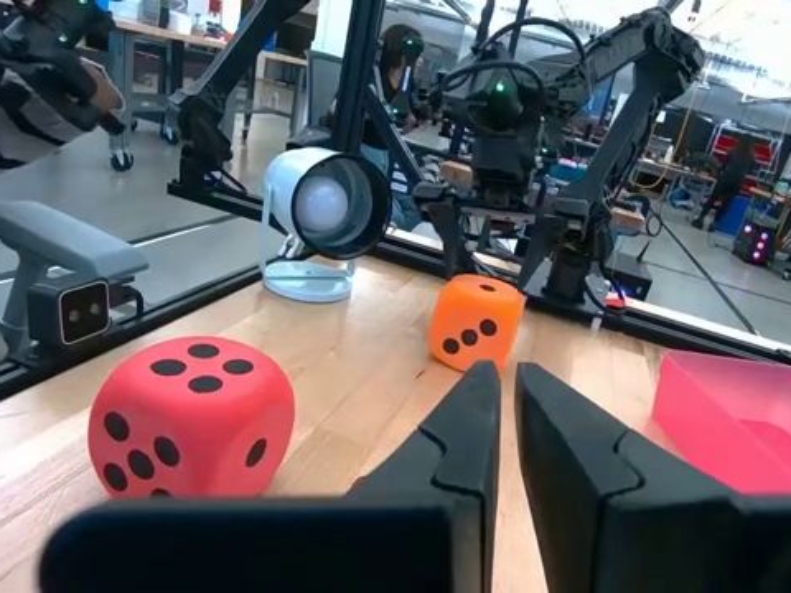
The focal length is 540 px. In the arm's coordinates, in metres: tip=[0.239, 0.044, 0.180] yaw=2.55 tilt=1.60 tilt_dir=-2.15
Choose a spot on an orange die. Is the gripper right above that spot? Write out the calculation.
Orange die: at (477, 315)
Spot straight below the gripper: below the image
Offset right in the image ≈ 0.033 m
Offset up in the image ≈ 0.385 m
Image right, in the arm's axes = (cos(yaw), sin(yaw)) = (cos(2.55), sin(2.55)) = (-0.830, 0.558)
Image up, in the arm's axes = (-sin(yaw), cos(yaw)) = (-0.558, -0.830)
Move = offset right × image right + offset up × image up = 0.033 × (-0.830, 0.558) + 0.385 × (-0.558, -0.830) = (-0.242, -0.301) m
Goal = tip + move = (0.239, 0.044) + (-0.242, -0.301) = (-0.003, -0.257) m
Distance to move = √((-0.242)² + (-0.301)²) = 0.386 m
Lined up (within 0.02 m)? 0.386 ≥ 0.02, so no
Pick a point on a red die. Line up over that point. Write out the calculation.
Red die: at (191, 410)
Spot straight below the gripper: below the image
Offset right in the image ≈ -0.122 m
Offset up in the image ≈ 0.137 m
Image right, in the arm's axes = (cos(yaw), sin(yaw)) = (cos(2.55), sin(2.55)) = (-0.830, 0.558)
Image up, in the arm's axes = (-sin(yaw), cos(yaw)) = (-0.558, -0.830)
Move = offset right × image right + offset up × image up = -0.122 × (-0.830, 0.558) + 0.137 × (-0.558, -0.830) = (0.025, -0.182) m
Goal = tip + move = (0.239, 0.044) + (0.025, -0.182) = (0.264, -0.138) m
Distance to move = √(0.025² + (-0.182)²) = 0.184 m
Lined up before the move (within 0.02 m)? 0.184 ≥ 0.02, so no
